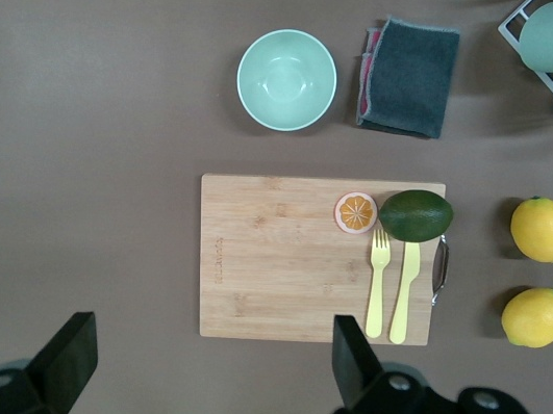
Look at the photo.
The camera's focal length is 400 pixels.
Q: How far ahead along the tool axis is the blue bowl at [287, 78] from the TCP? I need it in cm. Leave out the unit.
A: 37.4
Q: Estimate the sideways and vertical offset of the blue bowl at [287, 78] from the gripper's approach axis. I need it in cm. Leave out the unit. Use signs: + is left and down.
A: [-6.9, -14.6]
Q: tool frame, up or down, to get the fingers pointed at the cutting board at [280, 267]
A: down
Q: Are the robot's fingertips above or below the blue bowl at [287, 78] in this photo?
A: below
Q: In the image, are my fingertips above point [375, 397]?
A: yes
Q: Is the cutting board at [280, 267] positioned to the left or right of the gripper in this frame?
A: right
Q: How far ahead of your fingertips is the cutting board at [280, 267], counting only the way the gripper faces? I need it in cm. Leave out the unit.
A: 38.7
